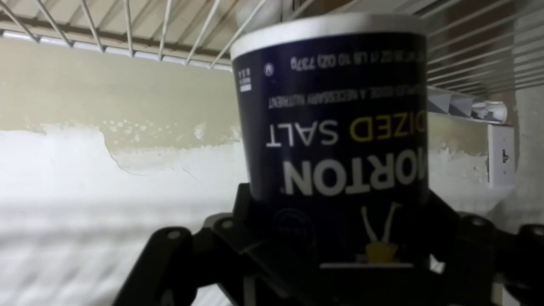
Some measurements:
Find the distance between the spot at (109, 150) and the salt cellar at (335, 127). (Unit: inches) 11.6 in
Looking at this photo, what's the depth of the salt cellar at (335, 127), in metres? 0.105 m
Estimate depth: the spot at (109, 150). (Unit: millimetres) 326 mm
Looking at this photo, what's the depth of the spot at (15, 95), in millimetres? 293 mm
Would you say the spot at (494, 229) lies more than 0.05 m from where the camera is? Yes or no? yes
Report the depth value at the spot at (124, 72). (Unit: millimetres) 329 mm
